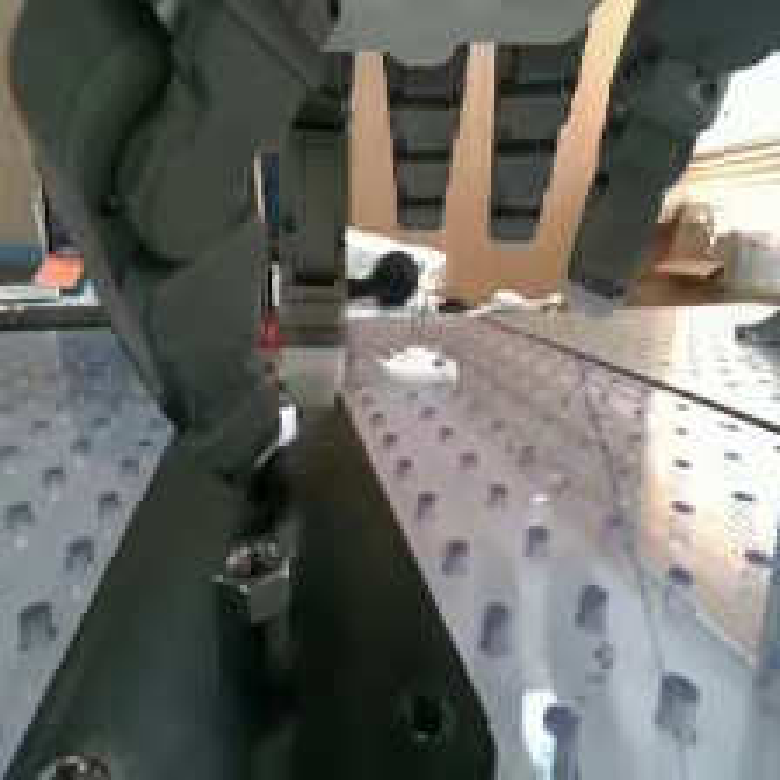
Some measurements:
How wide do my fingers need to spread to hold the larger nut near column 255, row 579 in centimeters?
1.1 centimetres
